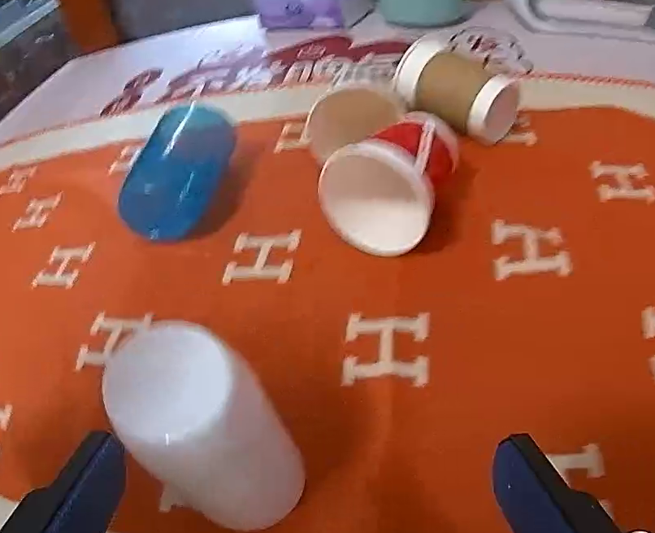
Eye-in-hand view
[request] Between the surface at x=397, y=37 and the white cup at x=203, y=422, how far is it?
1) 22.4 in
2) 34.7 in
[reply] 1
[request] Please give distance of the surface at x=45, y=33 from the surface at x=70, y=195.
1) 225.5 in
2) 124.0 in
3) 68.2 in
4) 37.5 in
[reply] 3
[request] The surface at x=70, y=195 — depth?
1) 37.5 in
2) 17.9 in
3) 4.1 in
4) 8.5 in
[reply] 2
